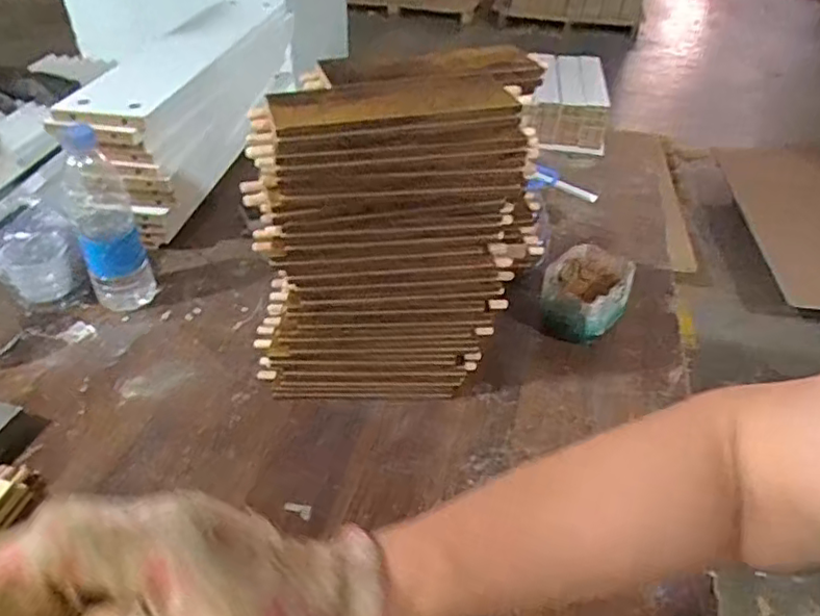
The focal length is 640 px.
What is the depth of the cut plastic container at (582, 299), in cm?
73.3
